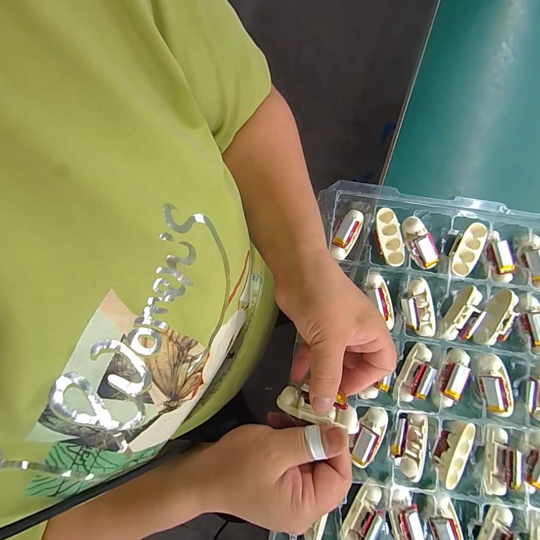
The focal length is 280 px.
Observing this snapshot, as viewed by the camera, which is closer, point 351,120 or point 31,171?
point 31,171

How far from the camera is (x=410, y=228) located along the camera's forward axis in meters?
0.31

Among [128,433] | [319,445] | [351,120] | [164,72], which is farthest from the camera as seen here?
[351,120]

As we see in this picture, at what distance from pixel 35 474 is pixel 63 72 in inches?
8.11

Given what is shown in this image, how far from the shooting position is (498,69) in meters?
0.37

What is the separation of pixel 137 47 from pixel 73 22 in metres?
0.03

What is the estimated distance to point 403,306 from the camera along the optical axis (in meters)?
0.31

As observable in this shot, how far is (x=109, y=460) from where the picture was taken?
7.10 inches

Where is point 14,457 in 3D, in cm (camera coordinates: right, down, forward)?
(-13.9, 10.2, 15.4)

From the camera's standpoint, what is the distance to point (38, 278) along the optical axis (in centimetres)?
13.6

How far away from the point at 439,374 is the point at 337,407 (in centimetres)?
14.9

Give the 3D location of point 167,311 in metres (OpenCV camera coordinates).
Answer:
(-0.069, 0.028, 0.192)

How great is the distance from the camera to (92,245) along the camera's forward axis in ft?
0.47

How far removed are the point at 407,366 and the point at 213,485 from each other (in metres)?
0.22

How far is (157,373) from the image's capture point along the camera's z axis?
19.7 centimetres

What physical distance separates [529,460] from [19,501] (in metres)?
0.42

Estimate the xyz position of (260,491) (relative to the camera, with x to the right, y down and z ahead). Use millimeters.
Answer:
(-7, 152, 194)

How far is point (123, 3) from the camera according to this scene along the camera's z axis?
0.12 m

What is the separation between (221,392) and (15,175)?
12.53 inches

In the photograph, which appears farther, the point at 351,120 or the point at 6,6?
the point at 351,120

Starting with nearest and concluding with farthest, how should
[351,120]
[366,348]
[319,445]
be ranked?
[319,445] < [366,348] < [351,120]

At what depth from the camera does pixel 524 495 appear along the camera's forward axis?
28.2 cm

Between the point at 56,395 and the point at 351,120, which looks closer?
the point at 56,395
